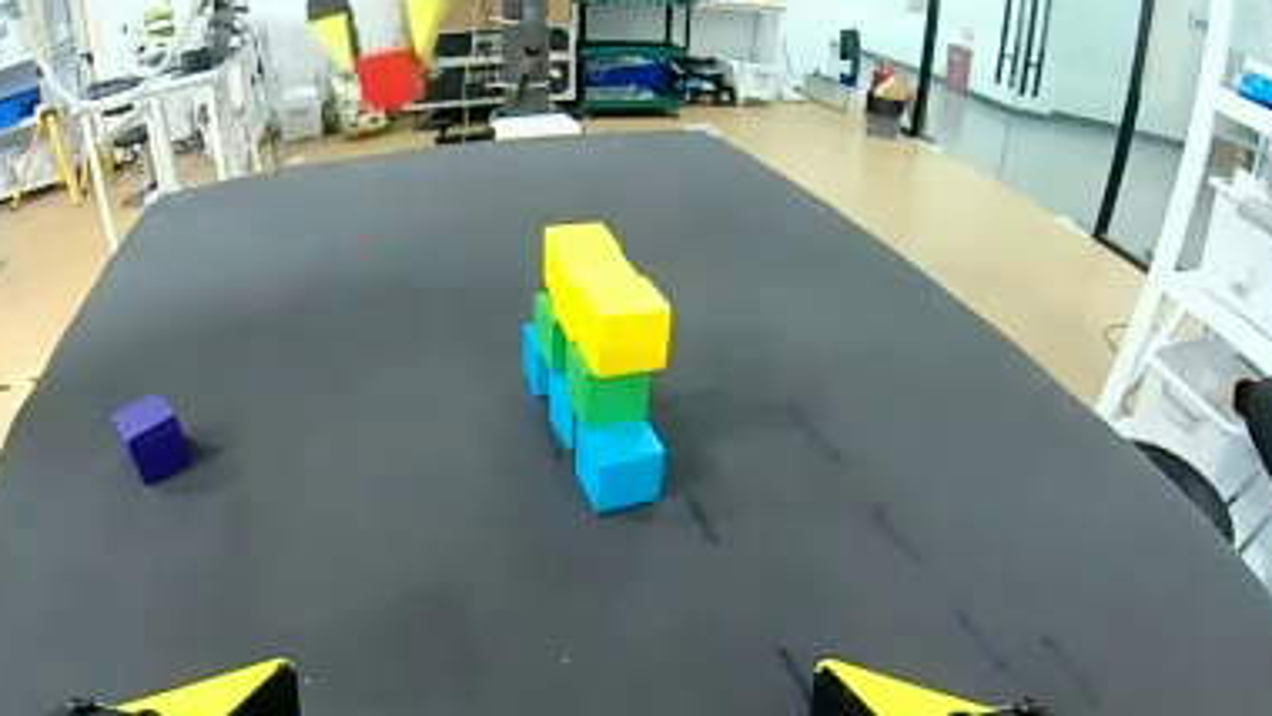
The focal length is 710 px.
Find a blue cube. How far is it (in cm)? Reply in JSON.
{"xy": [614, 456], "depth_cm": 29.6}
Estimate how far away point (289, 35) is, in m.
3.425
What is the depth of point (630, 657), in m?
0.249
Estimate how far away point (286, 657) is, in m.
0.242
